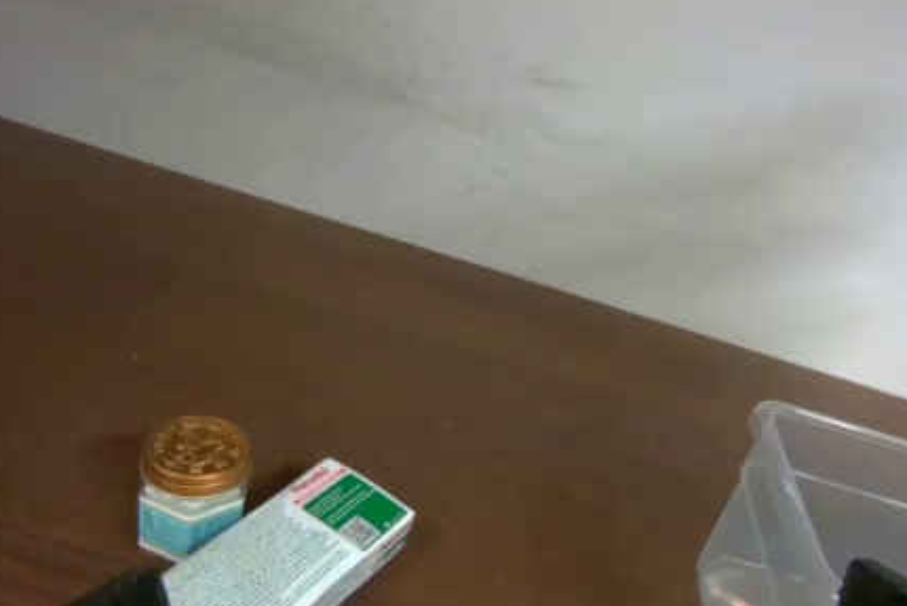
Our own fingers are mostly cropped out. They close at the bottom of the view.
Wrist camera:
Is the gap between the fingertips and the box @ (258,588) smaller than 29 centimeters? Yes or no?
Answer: Yes
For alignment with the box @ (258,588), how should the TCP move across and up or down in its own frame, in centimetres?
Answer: Left 9.1 centimeters, then down 11.2 centimeters
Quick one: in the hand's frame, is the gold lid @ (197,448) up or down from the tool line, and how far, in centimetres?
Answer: Down 7.7 centimeters
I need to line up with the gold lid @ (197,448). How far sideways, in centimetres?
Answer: Left 12.2 centimeters
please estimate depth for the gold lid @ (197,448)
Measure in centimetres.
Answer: 26.7 centimeters
